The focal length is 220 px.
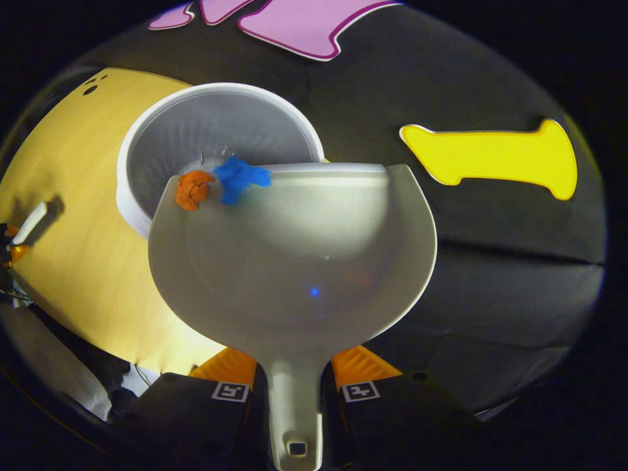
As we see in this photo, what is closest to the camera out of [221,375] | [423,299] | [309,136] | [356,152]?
[221,375]

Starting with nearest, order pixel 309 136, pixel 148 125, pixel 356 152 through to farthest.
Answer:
pixel 148 125 < pixel 309 136 < pixel 356 152

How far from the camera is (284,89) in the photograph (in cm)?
27.7

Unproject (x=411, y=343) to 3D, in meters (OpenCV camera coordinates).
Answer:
(0.316, 0.375, 0.522)

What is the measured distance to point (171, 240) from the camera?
0.453ft

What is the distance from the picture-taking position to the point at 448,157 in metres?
0.254

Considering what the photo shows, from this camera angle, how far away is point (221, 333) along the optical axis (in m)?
0.108

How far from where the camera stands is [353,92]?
22.7cm

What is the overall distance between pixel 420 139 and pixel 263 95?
23.3 centimetres

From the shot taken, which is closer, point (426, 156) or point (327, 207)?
point (327, 207)

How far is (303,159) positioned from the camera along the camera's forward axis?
259 mm

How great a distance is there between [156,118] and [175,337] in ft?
1.478

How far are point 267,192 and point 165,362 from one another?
50.2 cm

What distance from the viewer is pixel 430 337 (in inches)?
19.54

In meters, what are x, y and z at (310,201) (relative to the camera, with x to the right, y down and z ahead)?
(-0.003, -0.032, 0.174)

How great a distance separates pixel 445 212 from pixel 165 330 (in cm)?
68.5

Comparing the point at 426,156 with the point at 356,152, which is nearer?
the point at 426,156

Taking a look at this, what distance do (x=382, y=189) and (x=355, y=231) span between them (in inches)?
1.99

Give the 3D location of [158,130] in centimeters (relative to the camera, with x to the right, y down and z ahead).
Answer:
(-17.3, -14.0, 16.0)

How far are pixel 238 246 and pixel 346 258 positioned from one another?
0.296 ft

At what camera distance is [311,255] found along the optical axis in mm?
170

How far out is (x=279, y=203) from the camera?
173 mm

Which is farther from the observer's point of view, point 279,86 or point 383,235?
point 279,86
